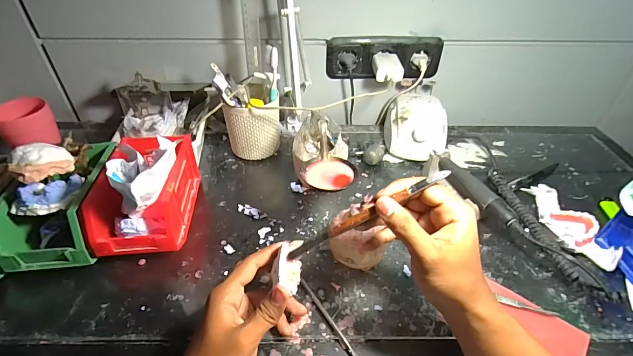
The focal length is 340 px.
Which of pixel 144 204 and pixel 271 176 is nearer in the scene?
pixel 144 204

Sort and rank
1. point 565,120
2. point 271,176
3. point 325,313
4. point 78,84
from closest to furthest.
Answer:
point 325,313
point 271,176
point 78,84
point 565,120

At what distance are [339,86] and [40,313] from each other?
0.579m

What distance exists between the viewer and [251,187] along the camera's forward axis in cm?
55.4

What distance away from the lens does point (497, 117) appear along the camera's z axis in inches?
31.90

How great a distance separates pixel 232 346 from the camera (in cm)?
29.4

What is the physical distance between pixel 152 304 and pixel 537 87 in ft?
2.760

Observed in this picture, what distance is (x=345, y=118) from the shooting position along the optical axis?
726 millimetres

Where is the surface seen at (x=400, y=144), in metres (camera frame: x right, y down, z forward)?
(0.150, -0.060, 0.601)

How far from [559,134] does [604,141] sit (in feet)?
0.272

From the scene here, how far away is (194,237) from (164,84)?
0.340 metres

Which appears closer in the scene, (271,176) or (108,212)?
(108,212)

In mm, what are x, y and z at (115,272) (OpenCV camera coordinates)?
(-253, 119, 426)

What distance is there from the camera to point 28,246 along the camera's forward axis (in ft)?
1.392

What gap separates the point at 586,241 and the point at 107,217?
619 millimetres

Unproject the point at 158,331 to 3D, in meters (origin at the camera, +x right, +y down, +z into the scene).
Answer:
(-0.174, 0.169, 0.371)

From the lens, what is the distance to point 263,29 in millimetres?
606

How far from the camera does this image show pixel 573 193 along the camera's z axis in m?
0.554

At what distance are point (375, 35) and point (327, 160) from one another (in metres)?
0.310

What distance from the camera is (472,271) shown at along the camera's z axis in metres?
0.298

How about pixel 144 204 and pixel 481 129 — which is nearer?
pixel 144 204

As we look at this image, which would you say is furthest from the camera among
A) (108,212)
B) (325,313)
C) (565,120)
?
(565,120)

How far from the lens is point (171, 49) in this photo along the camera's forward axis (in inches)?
24.90
